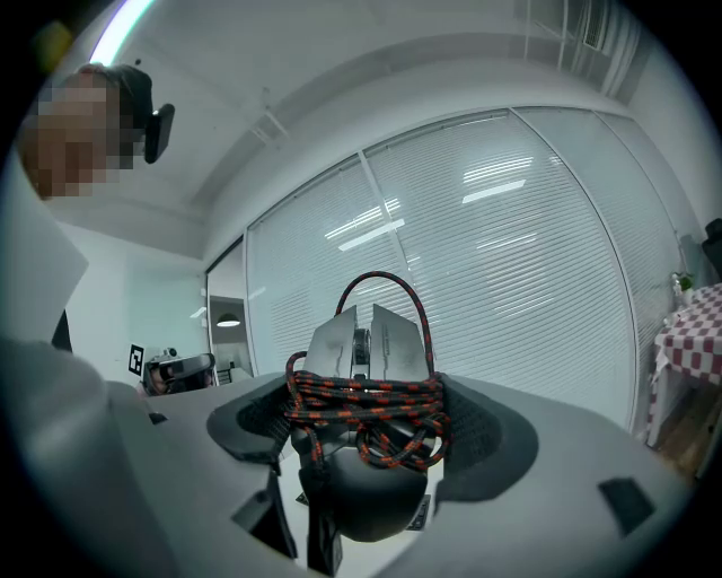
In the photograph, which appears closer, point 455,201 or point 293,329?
point 455,201

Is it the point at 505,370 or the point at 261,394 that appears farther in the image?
the point at 505,370

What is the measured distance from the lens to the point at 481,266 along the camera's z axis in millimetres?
682

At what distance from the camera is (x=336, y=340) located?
10.6 centimetres

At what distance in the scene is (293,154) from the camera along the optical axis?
1246 millimetres

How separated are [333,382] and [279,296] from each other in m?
1.119

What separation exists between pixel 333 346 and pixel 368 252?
0.820m

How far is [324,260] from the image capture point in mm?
984

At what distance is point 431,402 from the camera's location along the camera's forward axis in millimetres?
82

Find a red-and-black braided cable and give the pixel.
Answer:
(367, 412)

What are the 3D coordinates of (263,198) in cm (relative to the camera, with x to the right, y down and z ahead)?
(-85.6, -78.1, 125.8)

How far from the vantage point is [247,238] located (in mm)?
1288

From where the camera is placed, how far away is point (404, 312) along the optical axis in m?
0.778

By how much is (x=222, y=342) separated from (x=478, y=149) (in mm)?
4090

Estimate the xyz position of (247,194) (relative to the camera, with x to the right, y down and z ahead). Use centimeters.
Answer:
(-113.7, -92.8, 138.2)

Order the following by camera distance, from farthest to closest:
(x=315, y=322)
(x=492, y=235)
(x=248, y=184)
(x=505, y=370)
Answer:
(x=248, y=184) → (x=315, y=322) → (x=492, y=235) → (x=505, y=370)

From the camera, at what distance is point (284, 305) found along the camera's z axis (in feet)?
3.404

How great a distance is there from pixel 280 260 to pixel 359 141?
41.14 inches
